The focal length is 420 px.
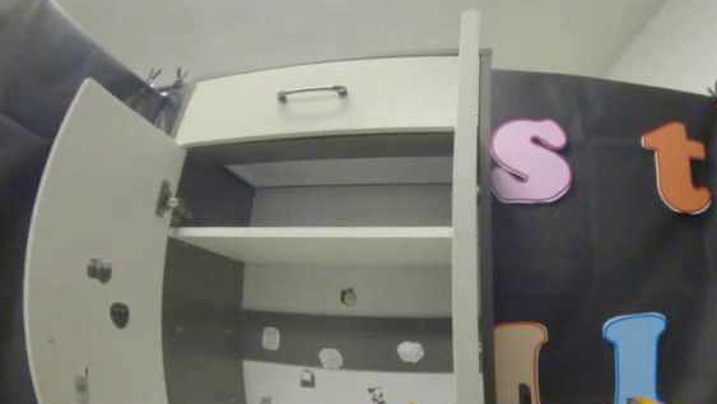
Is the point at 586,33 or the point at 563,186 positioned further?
the point at 586,33

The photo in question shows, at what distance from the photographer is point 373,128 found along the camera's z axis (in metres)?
0.565

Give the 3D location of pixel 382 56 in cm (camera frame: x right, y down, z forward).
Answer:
(2.2, -25.9, 61.9)

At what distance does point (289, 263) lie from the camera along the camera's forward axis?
81.9 cm

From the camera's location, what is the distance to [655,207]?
28.49 inches

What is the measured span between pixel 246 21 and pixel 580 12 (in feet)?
6.290

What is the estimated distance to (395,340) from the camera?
75.0cm

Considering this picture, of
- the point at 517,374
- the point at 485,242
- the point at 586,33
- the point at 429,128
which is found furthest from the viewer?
the point at 586,33

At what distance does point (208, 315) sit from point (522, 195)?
0.685 metres

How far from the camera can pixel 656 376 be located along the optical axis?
61.6 cm

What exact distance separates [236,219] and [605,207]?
78.3cm

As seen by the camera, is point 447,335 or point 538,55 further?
point 538,55

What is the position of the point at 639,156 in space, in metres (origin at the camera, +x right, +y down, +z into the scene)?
(0.635, -0.137, 0.774)

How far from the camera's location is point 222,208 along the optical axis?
0.767 metres

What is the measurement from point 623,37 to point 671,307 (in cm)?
208.9

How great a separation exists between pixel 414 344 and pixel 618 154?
0.662 meters

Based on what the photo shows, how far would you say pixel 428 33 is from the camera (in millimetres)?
2222

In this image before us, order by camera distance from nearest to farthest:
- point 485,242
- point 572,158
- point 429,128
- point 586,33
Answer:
point 485,242 < point 429,128 < point 572,158 < point 586,33

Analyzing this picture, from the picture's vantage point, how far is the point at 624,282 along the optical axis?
2.290ft

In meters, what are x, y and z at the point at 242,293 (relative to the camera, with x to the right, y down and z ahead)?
(-0.257, 0.205, 0.834)

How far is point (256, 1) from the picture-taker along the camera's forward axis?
6.741 ft

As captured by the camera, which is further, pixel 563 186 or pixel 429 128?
pixel 563 186

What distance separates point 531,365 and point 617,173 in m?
0.522
